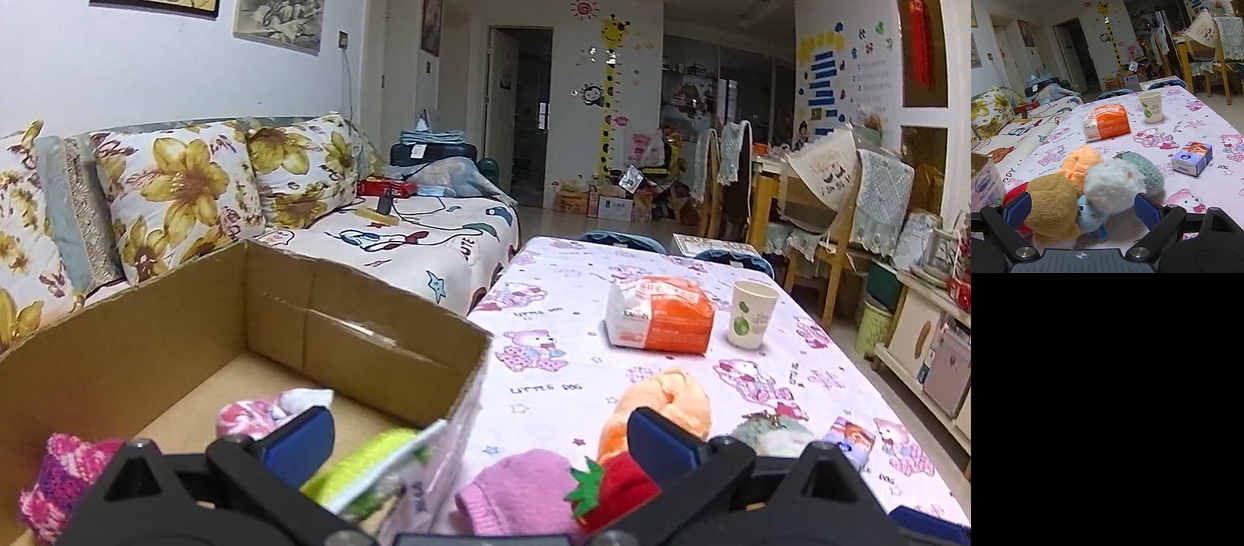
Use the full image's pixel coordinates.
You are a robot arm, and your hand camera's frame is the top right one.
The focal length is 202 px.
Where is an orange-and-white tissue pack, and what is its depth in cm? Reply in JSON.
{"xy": [1107, 125], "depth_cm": 50.2}
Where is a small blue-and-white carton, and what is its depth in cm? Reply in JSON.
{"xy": [1192, 157], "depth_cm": 29.2}
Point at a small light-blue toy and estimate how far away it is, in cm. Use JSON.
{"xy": [1089, 216], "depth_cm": 22.0}
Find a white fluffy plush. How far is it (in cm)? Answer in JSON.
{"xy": [1110, 184], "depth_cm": 20.8}
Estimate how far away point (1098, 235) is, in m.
0.230
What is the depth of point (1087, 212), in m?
0.221
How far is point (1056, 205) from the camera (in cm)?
19.5
